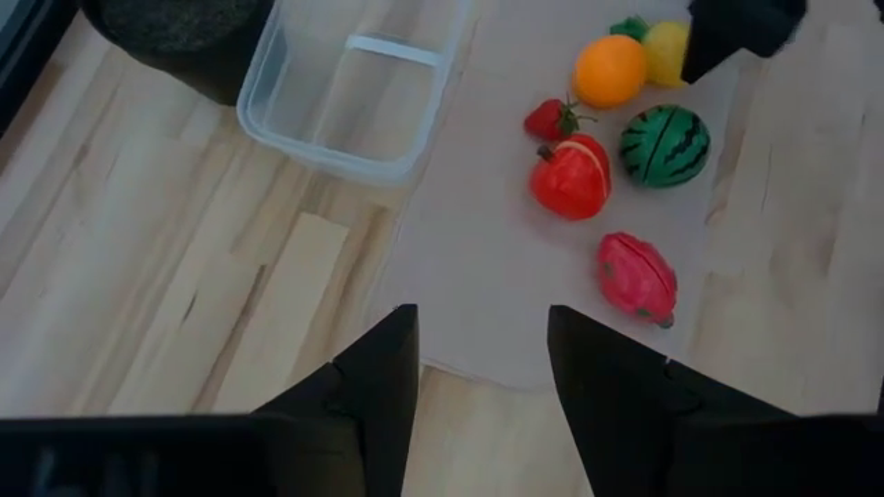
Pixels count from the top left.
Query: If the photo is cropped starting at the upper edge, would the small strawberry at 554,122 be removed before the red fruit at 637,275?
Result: yes
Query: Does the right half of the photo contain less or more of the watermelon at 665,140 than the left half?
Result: more
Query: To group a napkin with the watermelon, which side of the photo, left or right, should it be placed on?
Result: right
